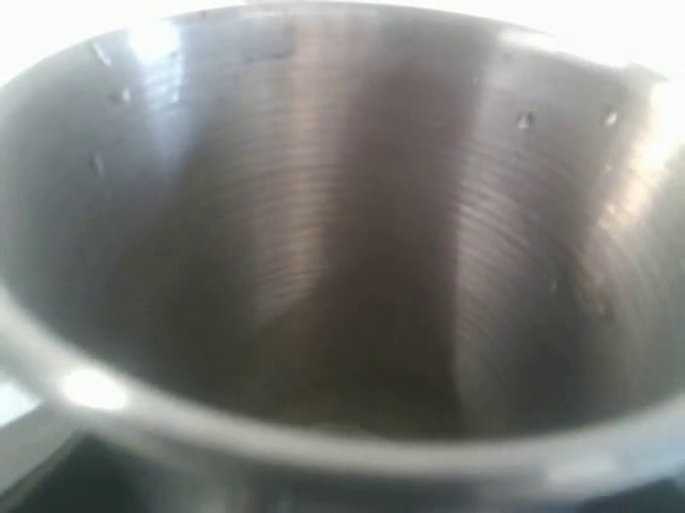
Q: What's the depth of point (665, 29) in this frame? Tell me briefly.
A: Estimated at 372 millimetres.
Q: From where this photo was taken, how far away is point (656, 30)? Tell me briefly.
A: Depth: 375 millimetres.
Q: What's the as-the-crow-flies distance from point (656, 30) to point (665, 29)? Tell me briefly.
A: Somewhere around 5 millimetres.
